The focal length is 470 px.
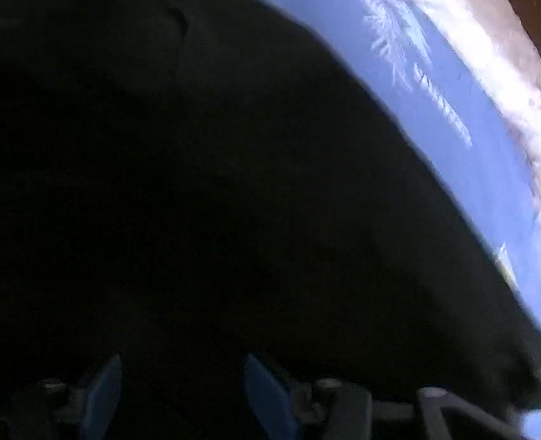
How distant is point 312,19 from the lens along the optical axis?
421 millimetres

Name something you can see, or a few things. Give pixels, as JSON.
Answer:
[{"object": "black pants", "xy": [115, 171]}]

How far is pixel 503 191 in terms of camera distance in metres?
0.771

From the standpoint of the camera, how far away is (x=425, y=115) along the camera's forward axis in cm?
56.5

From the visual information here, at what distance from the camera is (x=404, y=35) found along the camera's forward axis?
0.659 m

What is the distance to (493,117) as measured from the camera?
0.958 meters

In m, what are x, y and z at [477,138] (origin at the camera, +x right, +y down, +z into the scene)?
(0.362, -0.143, 0.758)

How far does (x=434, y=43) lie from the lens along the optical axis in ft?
2.662

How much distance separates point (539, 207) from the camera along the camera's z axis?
104.8 cm

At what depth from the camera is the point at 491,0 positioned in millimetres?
1194

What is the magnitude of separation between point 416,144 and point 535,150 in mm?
811

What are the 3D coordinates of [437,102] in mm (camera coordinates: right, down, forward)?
(246, -170, 643)
